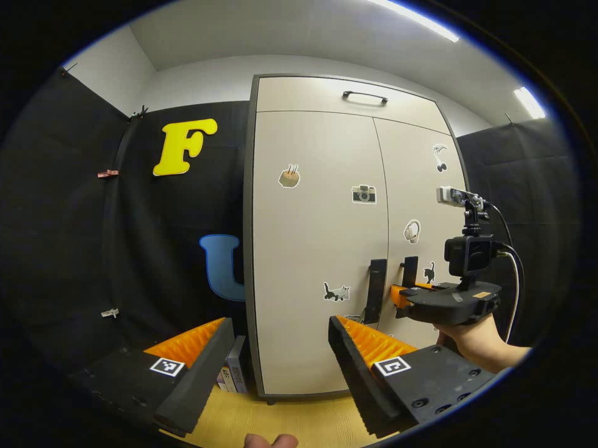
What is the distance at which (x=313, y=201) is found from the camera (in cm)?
36.7

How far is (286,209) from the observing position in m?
0.362

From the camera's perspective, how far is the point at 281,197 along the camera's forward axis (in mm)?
362

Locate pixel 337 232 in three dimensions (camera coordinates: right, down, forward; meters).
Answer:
(0.072, 0.017, 0.367)

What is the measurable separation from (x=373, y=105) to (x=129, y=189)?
973 mm

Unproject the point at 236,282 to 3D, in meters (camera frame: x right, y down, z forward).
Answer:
(-0.254, 0.274, 0.767)

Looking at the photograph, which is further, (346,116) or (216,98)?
(216,98)

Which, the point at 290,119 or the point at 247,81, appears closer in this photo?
the point at 290,119

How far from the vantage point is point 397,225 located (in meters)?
0.374

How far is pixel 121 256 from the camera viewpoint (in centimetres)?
61.7

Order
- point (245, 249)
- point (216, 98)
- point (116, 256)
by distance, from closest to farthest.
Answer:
point (245, 249), point (116, 256), point (216, 98)

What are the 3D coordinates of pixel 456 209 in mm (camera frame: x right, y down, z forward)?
(394, -44, 383)

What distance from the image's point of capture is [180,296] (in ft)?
2.343

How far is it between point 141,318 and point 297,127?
1077 mm

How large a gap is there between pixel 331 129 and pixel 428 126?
0.292 meters

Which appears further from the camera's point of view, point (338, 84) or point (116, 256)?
point (116, 256)

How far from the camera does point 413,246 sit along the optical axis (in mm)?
375

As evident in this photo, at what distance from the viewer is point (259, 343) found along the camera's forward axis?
351 millimetres

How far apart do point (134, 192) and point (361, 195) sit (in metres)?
0.881

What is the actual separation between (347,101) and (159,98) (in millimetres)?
1066

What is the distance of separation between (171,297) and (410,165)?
1.005 metres

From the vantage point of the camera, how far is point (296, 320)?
0.358 m

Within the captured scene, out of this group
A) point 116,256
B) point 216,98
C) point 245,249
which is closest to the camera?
point 245,249
